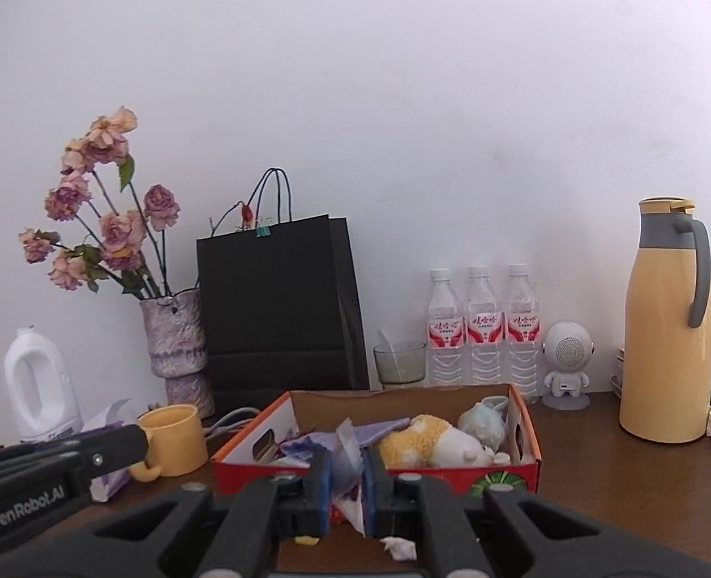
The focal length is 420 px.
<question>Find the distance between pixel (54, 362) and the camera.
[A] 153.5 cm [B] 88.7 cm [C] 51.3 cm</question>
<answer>C</answer>
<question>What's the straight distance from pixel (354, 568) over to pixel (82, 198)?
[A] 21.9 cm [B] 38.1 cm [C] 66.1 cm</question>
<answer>C</answer>
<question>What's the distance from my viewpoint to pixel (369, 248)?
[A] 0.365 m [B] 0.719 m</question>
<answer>B</answer>
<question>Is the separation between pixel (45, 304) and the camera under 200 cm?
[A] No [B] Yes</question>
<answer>B</answer>
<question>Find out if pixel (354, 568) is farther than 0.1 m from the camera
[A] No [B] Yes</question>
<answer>B</answer>
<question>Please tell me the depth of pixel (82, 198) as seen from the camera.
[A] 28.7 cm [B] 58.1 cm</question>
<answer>B</answer>
